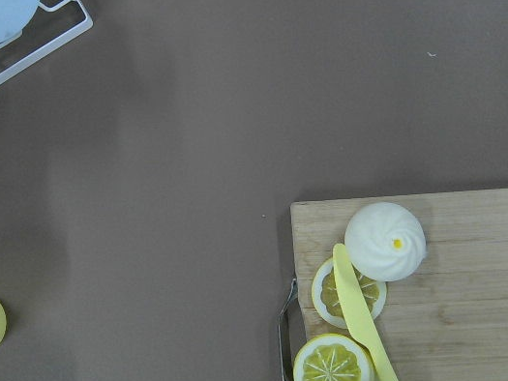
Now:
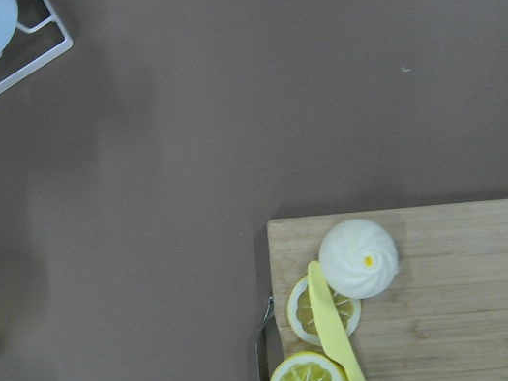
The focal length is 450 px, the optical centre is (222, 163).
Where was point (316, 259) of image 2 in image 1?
[342, 242]
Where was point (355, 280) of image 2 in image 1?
[383, 263]
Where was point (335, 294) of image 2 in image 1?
[360, 277]
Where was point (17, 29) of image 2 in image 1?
[39, 7]
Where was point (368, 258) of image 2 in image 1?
[396, 241]
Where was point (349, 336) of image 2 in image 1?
[374, 319]
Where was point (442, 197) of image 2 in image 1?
[470, 182]
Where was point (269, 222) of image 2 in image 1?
[293, 205]
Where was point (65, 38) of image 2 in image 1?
[86, 17]
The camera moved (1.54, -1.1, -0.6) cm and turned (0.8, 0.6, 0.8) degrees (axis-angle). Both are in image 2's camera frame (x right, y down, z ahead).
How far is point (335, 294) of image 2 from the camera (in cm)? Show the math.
Same point in image 1: (360, 277)
Lens distortion: small
With the camera's turn undone = (360, 277) rotated by (-0.8, -0.6, -0.8) degrees = (357, 281)
Parallax in x = 357 - 335 = 22 px
Pixels from centre = 357 - 222 = 135 px
Depth = (focal length * move right - pixels from centre * move ahead) / parallax = (450 * 1.54 - 135 * (-0.6)) / 22 = (693 - (-81)) / 22 = 774 / 22 = 35.2 cm
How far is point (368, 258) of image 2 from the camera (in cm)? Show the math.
Same point in image 1: (396, 241)
Lens distortion: small
With the camera's turn undone = (396, 241) rotated by (-0.8, -0.6, -0.8) degrees = (392, 245)
Parallax in x = 392 - 368 = 24 px
Pixels from centre = 392 - 222 = 170 px
Depth = (focal length * move right - pixels from centre * move ahead) / parallax = (450 * 1.54 - 170 * (-0.6)) / 24 = (693 - (-102)) / 24 = 795 / 24 = 33.1 cm
